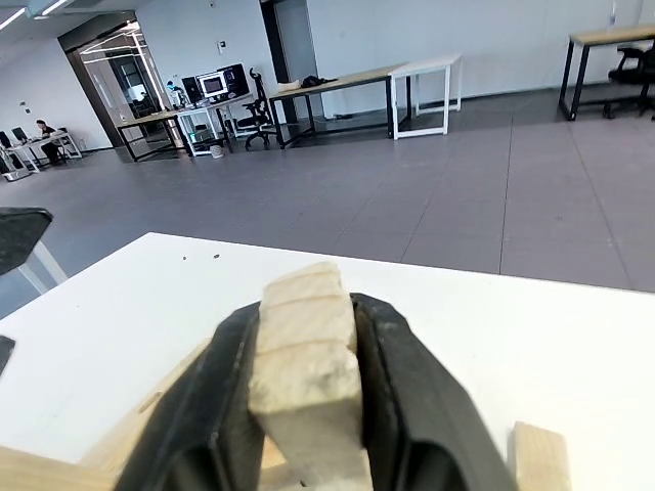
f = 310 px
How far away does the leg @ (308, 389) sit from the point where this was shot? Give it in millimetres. 61
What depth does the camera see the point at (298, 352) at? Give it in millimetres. 67
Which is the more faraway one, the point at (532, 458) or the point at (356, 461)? point at (532, 458)
